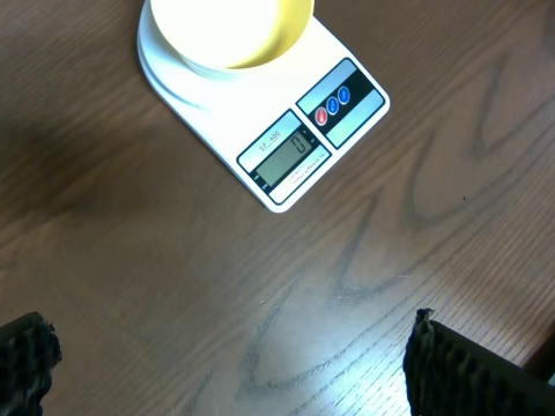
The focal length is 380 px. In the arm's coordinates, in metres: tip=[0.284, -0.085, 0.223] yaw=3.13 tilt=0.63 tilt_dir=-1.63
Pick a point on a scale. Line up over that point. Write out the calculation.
Scale: pixel (281, 119)
Going straight down, the gripper lands at: (221, 293)
Offset right in the image ~ 0.048 m
Offset up in the image ~ 0.150 m
Image right, in the arm's axes = (cos(yaw), sin(yaw)) = (cos(3.13), sin(3.13)) = (-1.000, 0.012)
Image up, in the arm's axes = (-sin(yaw), cos(yaw)) = (-0.012, -1.000)
Move = offset right * image right + offset up * image up = 0.048 * (-1.000, 0.012) + 0.150 * (-0.012, -1.000) = (-0.050, -0.149) m
New position = tip + move = (0.284, -0.085) + (-0.050, -0.149) = (0.234, -0.234) m
Length of the move = sqrt((-0.050)**2 + (-0.149)**2) = 0.157 m
Lined up before the move (within 0.02 m)? 0.157 >= 0.02, so no
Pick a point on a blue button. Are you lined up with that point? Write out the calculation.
Blue button: pixel (342, 94)
Going straight down, the gripper lands at: (221, 293)
Offset right in the image ~ 0.105 m
Offset up in the image ~ 0.177 m
Image right, in the arm's axes = (cos(yaw), sin(yaw)) = (cos(3.13), sin(3.13)) = (-1.000, 0.012)
Image up, in the arm's axes = (-sin(yaw), cos(yaw)) = (-0.012, -1.000)
Move = offset right * image right + offset up * image up = 0.105 * (-1.000, 0.012) + 0.177 * (-0.012, -1.000) = (-0.107, -0.176) m
New position = tip + move = (0.284, -0.085) + (-0.107, -0.176) = (0.177, -0.261) m
Length of the move = sqrt((-0.107)**2 + (-0.176)**2) = 0.206 m
Lined up (within 0.02 m)? 0.206 >= 0.02, so no
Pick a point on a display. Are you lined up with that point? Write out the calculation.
Display: pixel (289, 154)
Going straight down, the gripper lands at: (221, 293)
Offset right in the image ~ 0.057 m
Offset up in the image ~ 0.120 m
Image right, in the arm's axes = (cos(yaw), sin(yaw)) = (cos(3.13), sin(3.13)) = (-1.000, 0.012)
Image up, in the arm's axes = (-sin(yaw), cos(yaw)) = (-0.012, -1.000)
Move = offset right * image right + offset up * image up = 0.057 * (-1.000, 0.012) + 0.120 * (-0.012, -1.000) = (-0.058, -0.119) m
New position = tip + move = (0.284, -0.085) + (-0.058, -0.119) = (0.226, -0.204) m
Length of the move = sqrt((-0.058)**2 + (-0.119)**2) = 0.132 m
Lined up (within 0.02 m)? 0.132 >= 0.02, so no
